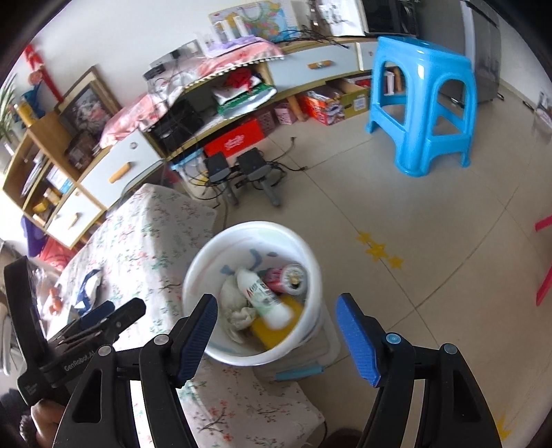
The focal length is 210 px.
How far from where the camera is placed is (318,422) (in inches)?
9.84

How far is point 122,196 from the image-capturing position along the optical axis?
597 mm

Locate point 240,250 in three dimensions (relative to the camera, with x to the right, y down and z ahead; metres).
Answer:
(-0.058, 0.012, 0.334)

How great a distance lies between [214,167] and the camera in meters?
0.74

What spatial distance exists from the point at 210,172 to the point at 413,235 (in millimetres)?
718

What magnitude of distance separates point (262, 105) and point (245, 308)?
79.1cm

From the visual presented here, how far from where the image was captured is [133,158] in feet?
2.18

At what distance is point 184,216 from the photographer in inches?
19.21

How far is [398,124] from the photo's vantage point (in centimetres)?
55.9

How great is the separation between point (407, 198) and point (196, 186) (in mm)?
847

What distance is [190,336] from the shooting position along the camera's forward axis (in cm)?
7.6

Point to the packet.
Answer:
(88,288)

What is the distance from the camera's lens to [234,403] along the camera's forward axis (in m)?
0.20

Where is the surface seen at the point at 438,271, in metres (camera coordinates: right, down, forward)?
(0.439, 0.079, 0.453)

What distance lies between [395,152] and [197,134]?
31.51 inches

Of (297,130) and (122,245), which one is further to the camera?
(297,130)

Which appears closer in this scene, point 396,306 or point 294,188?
point 396,306

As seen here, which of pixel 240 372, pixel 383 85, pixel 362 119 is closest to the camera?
pixel 240 372
